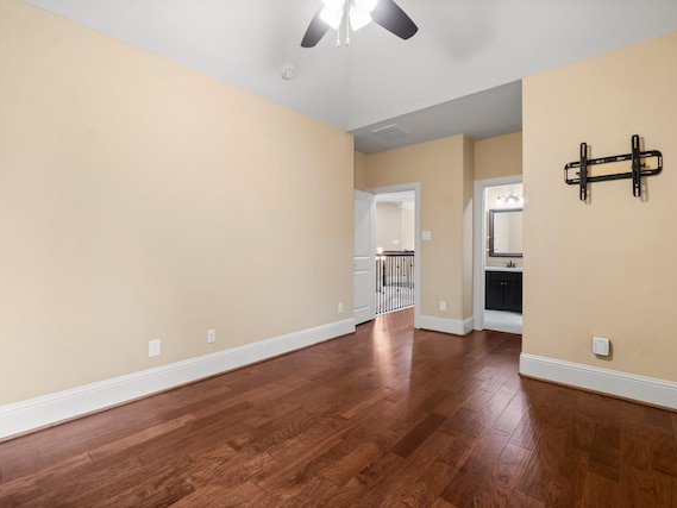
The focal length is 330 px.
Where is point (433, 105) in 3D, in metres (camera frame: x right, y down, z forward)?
(1.03, -1.61, 3.53)

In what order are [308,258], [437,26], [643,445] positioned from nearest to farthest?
1. [643,445]
2. [437,26]
3. [308,258]

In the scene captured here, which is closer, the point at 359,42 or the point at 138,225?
the point at 138,225

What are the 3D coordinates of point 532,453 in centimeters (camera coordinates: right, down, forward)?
(109, 113, 184)

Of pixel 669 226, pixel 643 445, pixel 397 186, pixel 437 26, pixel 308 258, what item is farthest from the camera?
pixel 397 186

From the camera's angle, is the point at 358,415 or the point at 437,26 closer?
the point at 358,415

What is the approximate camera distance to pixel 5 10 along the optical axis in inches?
80.0

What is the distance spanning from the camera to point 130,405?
247cm

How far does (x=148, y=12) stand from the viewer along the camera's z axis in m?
2.42

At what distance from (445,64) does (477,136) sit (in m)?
1.54

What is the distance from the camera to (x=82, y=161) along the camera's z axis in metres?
2.31

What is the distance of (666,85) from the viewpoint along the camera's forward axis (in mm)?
2396

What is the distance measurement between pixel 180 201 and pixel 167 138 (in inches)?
20.8

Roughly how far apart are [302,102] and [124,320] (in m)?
2.80

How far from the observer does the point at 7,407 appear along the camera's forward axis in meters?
2.03

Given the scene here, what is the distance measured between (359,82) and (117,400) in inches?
149

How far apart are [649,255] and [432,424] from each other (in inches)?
82.2

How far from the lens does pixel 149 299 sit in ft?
8.66

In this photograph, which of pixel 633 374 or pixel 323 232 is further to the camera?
pixel 323 232

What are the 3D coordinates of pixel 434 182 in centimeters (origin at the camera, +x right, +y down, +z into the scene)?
(136, -101, 461)

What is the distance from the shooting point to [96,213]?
2.37 m

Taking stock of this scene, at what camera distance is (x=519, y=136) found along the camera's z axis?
13.9 ft

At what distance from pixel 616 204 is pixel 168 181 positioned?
3.66m
